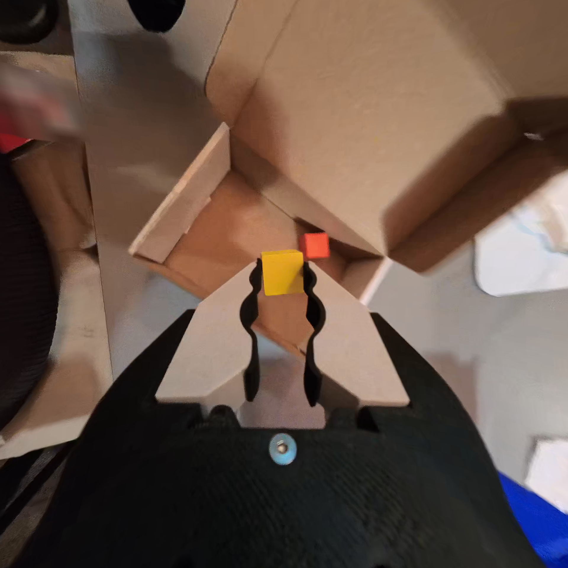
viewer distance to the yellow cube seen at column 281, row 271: 0.135 meters
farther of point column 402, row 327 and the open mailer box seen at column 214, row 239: point column 402, row 327
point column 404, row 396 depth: 0.064 meters
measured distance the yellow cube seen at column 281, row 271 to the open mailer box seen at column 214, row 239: 0.100 meters
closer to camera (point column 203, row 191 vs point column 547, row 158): point column 547, row 158
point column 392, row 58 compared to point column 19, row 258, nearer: point column 392, row 58
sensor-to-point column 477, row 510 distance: 0.044 meters
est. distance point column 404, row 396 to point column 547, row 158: 0.133 meters
